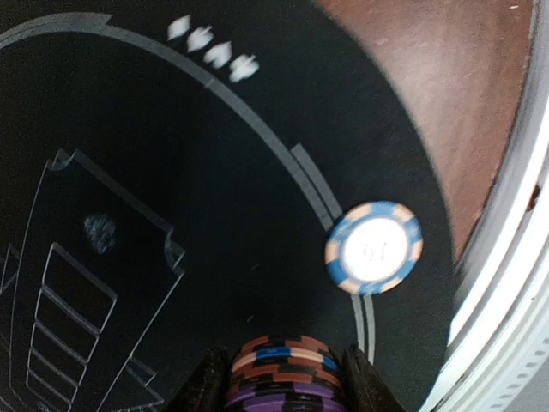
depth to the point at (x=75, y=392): 0.15 m.
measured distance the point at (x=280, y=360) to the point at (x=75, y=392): 0.19 m.
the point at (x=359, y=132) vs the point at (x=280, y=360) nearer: The point at (x=280, y=360).
